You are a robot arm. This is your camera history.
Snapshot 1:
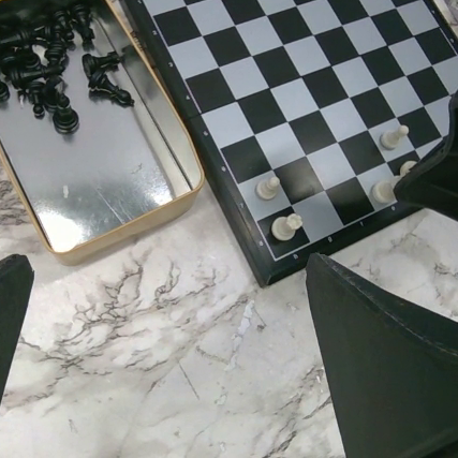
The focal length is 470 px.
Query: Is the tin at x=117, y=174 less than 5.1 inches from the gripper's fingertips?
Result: no
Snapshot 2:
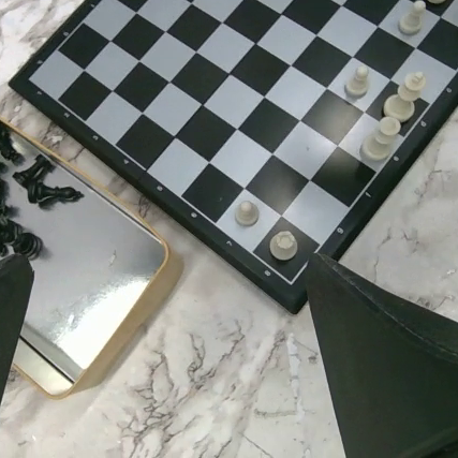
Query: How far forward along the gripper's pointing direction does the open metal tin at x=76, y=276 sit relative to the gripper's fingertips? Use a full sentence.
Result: Counting only the direction the gripper points, the open metal tin at x=76, y=276 is ahead of the jaw tips by 4 inches.
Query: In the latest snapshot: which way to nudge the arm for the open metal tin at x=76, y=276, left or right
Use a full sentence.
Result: Measured against the claw, the open metal tin at x=76, y=276 lies left.
